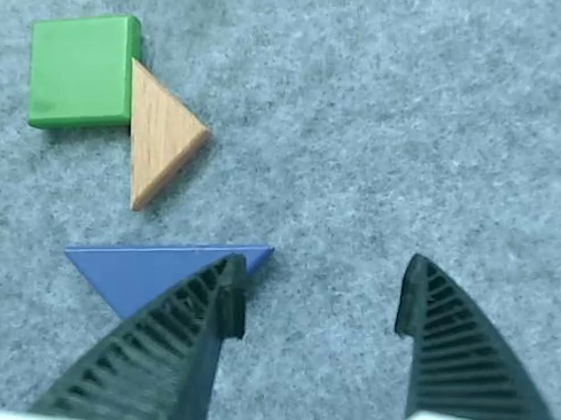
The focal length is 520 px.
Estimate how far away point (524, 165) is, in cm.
15.3
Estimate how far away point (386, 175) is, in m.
0.16
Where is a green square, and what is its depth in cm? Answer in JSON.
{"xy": [82, 71], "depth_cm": 16.7}
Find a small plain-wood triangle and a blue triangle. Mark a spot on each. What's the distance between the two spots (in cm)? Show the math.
Small plain-wood triangle: pixel (163, 132), depth: about 16.1 cm
Blue triangle: pixel (155, 269), depth: about 15.6 cm
Offset in the image plane: about 4.2 cm
Depth offset = 16.1 - 15.6 = 0.5 cm
Distance = sqrt(offset in the image plane^2 + depth offset^2) = sqrt(4.2^2 + 0.5^2) = 4.2 cm
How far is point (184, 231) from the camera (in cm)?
16.6
